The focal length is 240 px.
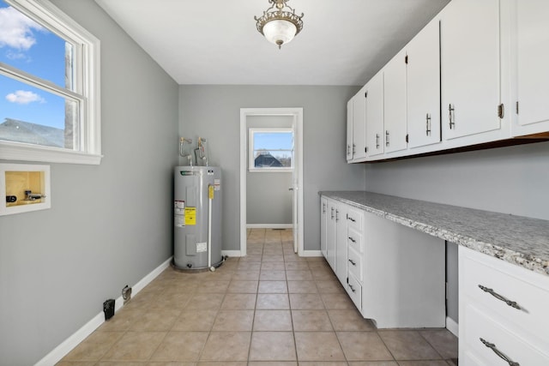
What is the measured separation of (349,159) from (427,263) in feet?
5.72

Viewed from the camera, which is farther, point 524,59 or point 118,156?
point 118,156

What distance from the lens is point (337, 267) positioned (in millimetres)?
2521

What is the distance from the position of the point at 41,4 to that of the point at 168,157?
186cm

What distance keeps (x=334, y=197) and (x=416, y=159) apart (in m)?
0.88

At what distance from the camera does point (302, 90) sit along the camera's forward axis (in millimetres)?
3486

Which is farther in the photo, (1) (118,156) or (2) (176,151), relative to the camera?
(2) (176,151)

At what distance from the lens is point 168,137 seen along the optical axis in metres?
3.12

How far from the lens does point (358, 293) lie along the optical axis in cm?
191

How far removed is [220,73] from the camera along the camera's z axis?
3082 mm

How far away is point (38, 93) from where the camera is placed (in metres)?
1.46

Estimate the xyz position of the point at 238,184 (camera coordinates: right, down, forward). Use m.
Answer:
(-0.52, 0.03, 3.50)

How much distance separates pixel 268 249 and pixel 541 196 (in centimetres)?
320

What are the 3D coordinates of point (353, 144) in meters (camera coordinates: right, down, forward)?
(1.02, -0.50, 3.08)

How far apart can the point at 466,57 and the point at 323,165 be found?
2296 mm

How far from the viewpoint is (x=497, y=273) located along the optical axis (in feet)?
2.61

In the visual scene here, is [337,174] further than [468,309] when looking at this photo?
Yes

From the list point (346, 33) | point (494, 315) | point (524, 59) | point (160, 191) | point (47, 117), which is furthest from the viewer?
point (160, 191)

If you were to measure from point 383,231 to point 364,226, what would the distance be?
0.50 feet

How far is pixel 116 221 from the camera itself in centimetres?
207

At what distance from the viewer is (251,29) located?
84.7 inches

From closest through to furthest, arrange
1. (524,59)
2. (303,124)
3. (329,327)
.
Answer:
(524,59) → (329,327) → (303,124)

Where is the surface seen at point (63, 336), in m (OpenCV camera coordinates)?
(-1.36, 0.99, 1.54)
